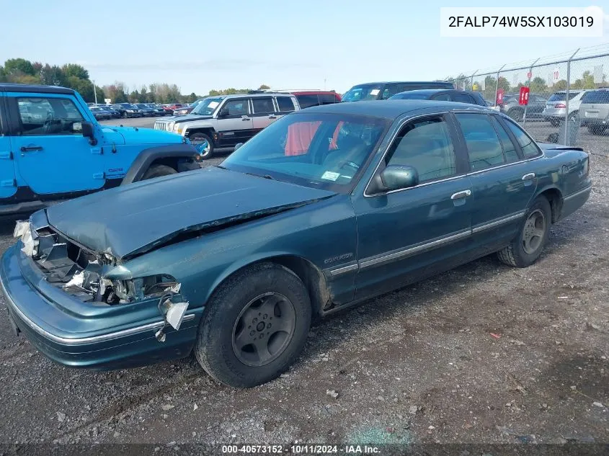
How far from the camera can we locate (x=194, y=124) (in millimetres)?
13484

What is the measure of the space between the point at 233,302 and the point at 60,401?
119 cm

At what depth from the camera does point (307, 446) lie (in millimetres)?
2557

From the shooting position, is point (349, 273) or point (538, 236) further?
point (538, 236)

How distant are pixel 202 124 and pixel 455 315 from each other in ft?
35.8

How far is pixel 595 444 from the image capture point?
2.57m

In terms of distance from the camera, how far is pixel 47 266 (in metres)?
3.11

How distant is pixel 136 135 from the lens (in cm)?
731

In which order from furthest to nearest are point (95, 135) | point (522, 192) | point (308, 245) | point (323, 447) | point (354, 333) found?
point (95, 135)
point (522, 192)
point (354, 333)
point (308, 245)
point (323, 447)

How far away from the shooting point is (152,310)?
2.56 metres

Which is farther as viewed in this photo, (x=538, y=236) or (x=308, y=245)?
(x=538, y=236)

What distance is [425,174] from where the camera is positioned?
12.6ft

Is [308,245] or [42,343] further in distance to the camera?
[308,245]

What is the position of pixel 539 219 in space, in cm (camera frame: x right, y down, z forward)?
(238, -9, 511)

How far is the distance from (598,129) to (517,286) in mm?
14308

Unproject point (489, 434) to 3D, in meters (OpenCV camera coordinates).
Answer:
(0.97, 1.08, 2.64)

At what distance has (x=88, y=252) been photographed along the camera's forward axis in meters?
2.92

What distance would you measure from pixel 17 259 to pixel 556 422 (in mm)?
3402

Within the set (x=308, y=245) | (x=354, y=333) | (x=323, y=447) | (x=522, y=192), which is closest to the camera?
(x=323, y=447)

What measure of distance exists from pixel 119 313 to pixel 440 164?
8.71 feet

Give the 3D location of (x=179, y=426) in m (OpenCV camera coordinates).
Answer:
(-0.67, 1.07, 2.70)

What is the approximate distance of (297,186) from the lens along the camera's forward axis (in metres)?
3.50

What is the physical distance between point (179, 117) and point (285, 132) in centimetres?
1102
